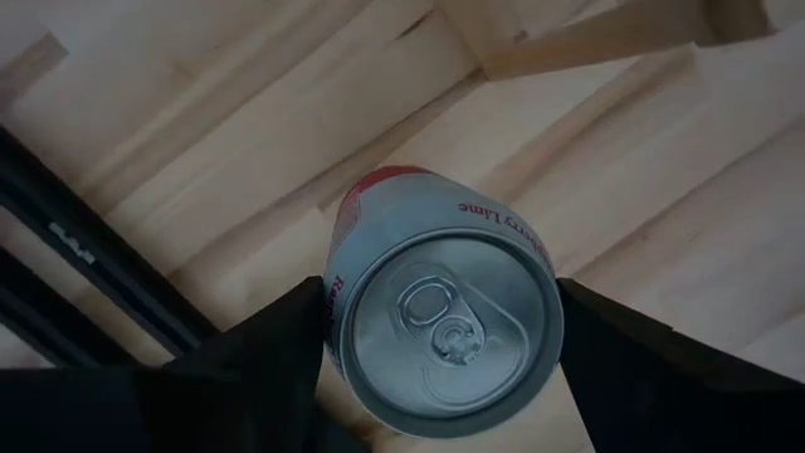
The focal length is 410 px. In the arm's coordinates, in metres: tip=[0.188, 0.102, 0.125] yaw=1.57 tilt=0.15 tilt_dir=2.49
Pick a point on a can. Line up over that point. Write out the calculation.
Can: pixel (443, 335)
Going straight down, the gripper lands at: (442, 301)
Offset right in the image ~ -0.003 m
Offset up in the image ~ -0.001 m
Image right, in the arm's axes = (cos(yaw), sin(yaw)) = (cos(1.57), sin(1.57)) = (0.001, 1.000)
Image up, in the arm's axes = (-sin(yaw), cos(yaw)) = (-1.000, 0.001)
Move = offset right * image right + offset up * image up = -0.003 * (0.001, 1.000) + (-0.001) * (-1.000, 0.001) = (0.001, -0.003) m
Goal = tip + move = (0.188, 0.102) + (0.001, -0.003) = (0.189, 0.099) m
Length of the move = sqrt(0.001**2 + (-0.003)**2) = 0.003 m
Lined up already (within 0.02 m)? 0.003 < 0.02, so yes
